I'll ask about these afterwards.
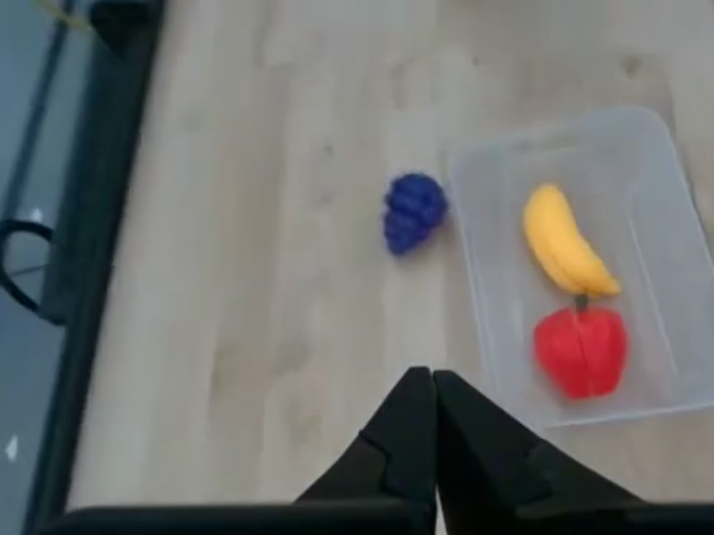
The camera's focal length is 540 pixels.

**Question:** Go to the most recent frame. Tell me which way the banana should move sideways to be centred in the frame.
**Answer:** Left

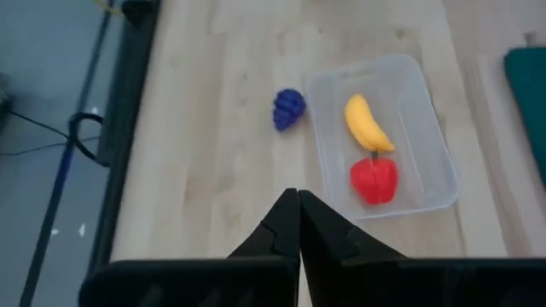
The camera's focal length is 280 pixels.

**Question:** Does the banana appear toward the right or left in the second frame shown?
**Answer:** Right

